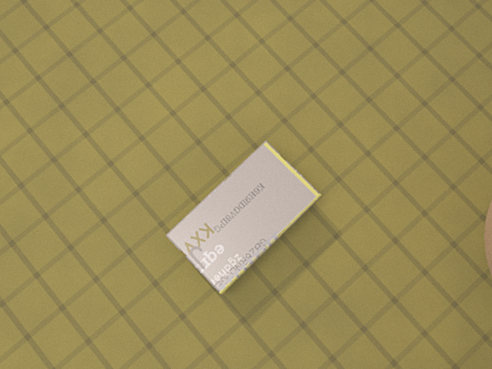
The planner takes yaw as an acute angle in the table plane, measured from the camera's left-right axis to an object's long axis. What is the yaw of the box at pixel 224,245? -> 44°
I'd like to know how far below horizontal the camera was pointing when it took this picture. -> 79°
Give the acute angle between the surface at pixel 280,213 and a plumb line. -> 90°
